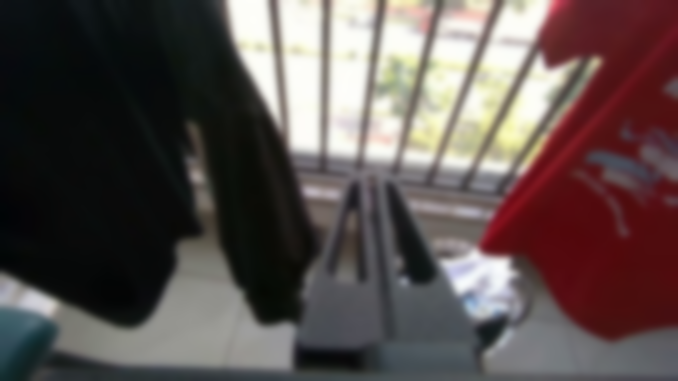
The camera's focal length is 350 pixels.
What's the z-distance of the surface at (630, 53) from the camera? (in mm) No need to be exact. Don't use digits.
Three hundred eighty-one millimetres
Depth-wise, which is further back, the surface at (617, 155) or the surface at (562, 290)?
The surface at (562, 290)
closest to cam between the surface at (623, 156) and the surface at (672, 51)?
The surface at (672, 51)
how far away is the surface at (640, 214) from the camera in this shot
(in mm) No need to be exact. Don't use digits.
Four hundred fifty-nine millimetres
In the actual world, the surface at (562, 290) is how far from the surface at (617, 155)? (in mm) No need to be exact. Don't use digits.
Two hundred ninety-six millimetres
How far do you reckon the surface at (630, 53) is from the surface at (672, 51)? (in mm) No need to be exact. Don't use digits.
Thirty-nine millimetres
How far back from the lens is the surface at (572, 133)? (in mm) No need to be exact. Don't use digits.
Four hundred sixty-eight millimetres
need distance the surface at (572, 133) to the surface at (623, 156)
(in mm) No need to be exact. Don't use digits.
Sixty-six millimetres
